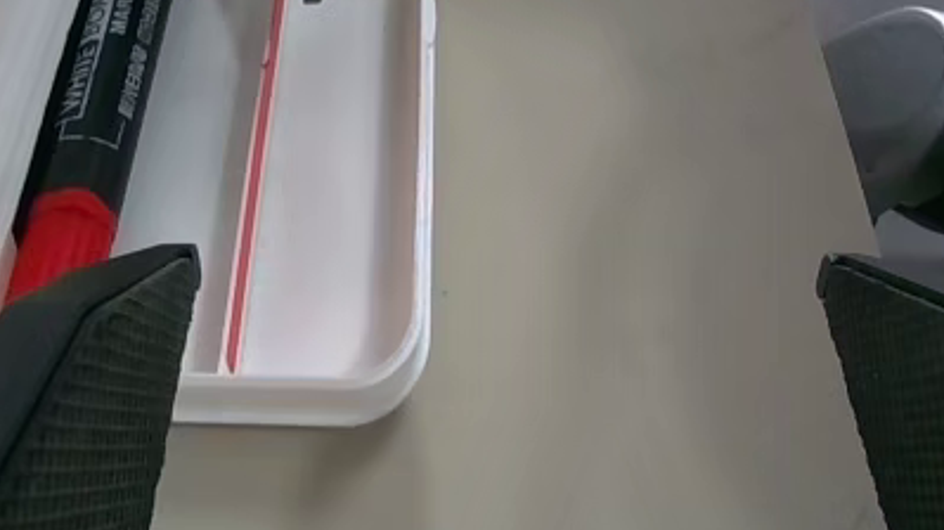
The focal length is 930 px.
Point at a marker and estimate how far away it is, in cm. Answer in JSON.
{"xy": [95, 117], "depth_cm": 20.1}
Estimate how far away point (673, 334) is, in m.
0.196
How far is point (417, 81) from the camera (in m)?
0.216
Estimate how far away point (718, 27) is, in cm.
25.7
